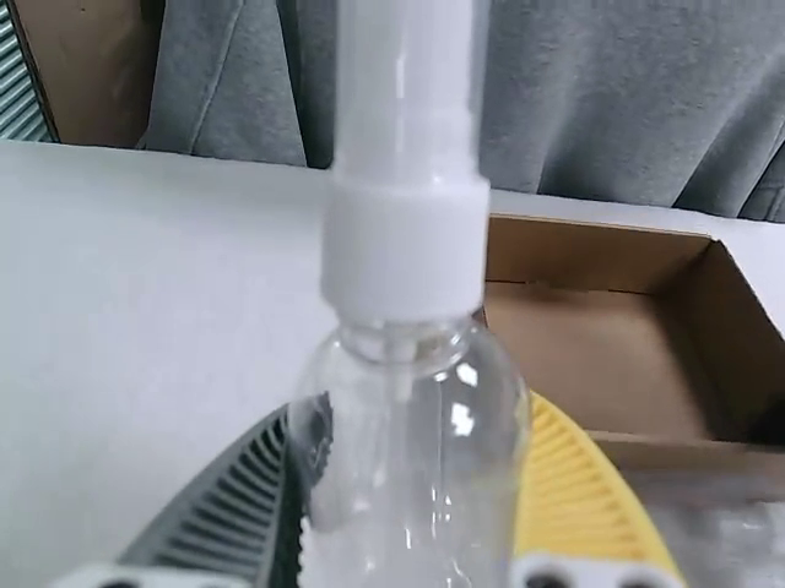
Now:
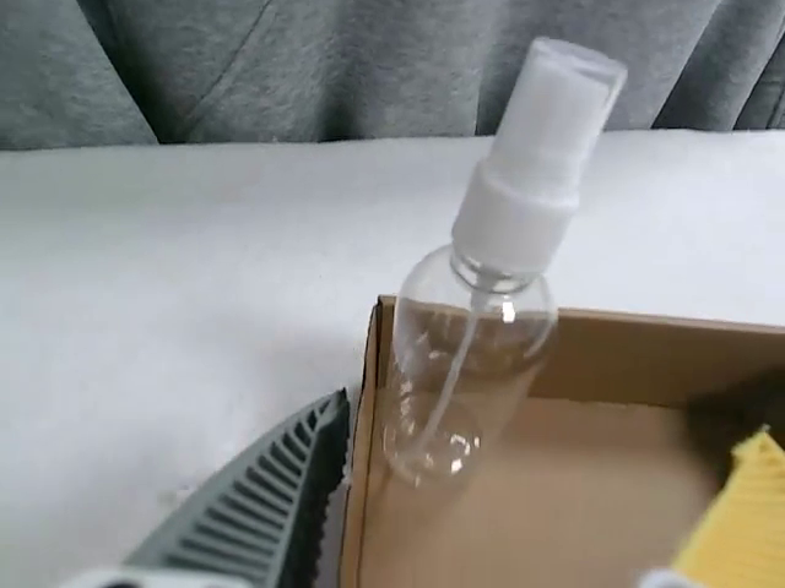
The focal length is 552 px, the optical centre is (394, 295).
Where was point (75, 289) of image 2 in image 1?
[253, 253]
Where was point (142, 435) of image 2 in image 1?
[298, 343]
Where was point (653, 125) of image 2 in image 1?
[672, 205]
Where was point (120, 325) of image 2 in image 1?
[283, 279]
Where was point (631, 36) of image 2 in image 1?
[656, 140]
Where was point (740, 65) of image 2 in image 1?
[740, 171]
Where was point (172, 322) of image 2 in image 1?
[316, 283]
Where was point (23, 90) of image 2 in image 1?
[238, 120]
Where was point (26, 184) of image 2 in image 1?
[217, 183]
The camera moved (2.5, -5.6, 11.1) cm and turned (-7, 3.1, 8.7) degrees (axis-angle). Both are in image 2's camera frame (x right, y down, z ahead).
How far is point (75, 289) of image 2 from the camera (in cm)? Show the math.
Same point in image 1: (253, 253)
Lens distortion: small
Corrected for the turn = (253, 253) rotated by (7, -3.1, -8.7) degrees = (208, 208)
Parallax in x = 208 − 75 = 133 px
Pixels from centre = 208 − 394 = -186 px
Depth = (focal length × move right − pixels from centre × move ahead) / parallax = (552 × 2.5 − (-186) × 11.1) / 133 = (1380 − (-2064.6)) / 133 = 3444.6 / 133 = 25.9 cm
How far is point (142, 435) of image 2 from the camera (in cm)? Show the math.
Same point in image 1: (298, 343)
Lens distortion: small
Corrected for the turn = (298, 343) rotated by (7, -3.1, -8.7) degrees = (271, 292)
Parallax in y = 292 − 435 = -143 px
Pixels from centre = 292 − 295 = -3 px
Depth = (focal length × move down − pixels from centre × move ahead) / parallax = (552 × (-5.6) − (-3) × 11.1) / (-143) = (-3091.2 − (-33.3)) / (-143) = -3057.9 / (-143) = 21.4 cm
